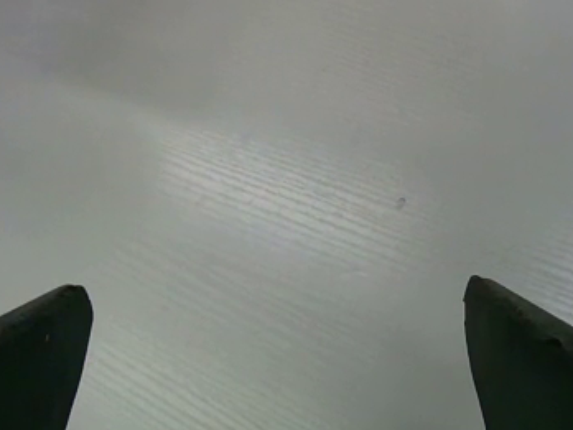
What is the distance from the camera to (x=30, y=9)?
0.41 metres

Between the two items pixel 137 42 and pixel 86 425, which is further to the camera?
pixel 137 42

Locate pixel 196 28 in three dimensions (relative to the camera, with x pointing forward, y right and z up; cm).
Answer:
(37.0, -5.1, 10.6)

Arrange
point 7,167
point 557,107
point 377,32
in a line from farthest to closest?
1. point 7,167
2. point 377,32
3. point 557,107

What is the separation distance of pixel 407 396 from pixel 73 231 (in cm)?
20.5

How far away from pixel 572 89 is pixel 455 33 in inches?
2.45

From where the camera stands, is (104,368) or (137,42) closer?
(104,368)

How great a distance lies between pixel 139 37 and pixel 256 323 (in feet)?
0.60

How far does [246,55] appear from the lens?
356mm

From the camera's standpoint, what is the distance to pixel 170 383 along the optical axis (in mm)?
334

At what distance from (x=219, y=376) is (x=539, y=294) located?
157mm

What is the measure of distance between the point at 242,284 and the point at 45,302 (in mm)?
204

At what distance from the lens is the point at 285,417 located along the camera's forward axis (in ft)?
1.02

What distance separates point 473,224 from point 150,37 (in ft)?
0.70

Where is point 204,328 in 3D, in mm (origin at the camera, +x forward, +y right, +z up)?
(333, -41, -58)

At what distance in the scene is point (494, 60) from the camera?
31.0 centimetres

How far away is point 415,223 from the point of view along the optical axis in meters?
0.31

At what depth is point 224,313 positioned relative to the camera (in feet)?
1.09

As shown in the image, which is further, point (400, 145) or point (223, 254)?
point (223, 254)

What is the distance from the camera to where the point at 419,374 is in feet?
0.96

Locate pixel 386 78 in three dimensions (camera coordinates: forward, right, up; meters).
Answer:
(0.327, 0.050, 0.069)

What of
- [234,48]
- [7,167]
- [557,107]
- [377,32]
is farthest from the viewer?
[7,167]

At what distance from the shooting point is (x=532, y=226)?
0.29 meters
